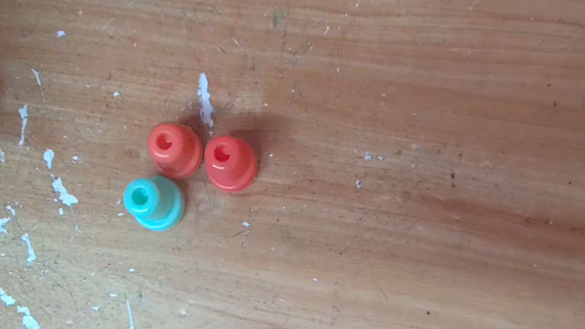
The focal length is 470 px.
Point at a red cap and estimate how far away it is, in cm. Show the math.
Position in the image: (231, 158)
Opposite edges: (231, 136), (231, 192)
Apparent size = 192 - 136 = 56 px
True size ≈ 2.8 cm
Distance = focal length · true size / apparent size = 470 · 2.8 / 56 = 23.5 cm
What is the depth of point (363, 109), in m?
0.247
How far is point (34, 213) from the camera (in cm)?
25.4
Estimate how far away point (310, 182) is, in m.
0.245
